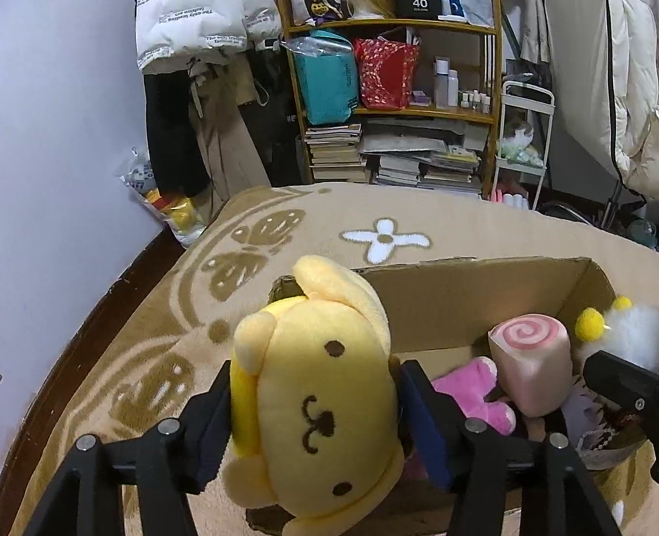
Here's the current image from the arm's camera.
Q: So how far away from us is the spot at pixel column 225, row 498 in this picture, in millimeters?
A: approx. 175 millimeters
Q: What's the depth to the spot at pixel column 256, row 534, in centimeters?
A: approx. 15.4 centimeters
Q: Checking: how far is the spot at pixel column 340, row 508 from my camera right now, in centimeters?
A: approx. 8.3 centimeters
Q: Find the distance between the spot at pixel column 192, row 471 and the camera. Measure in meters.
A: approx. 0.057 meters
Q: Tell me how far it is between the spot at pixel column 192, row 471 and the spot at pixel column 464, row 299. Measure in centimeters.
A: approx. 19.4 centimeters
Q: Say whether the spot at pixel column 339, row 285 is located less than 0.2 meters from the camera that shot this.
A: yes
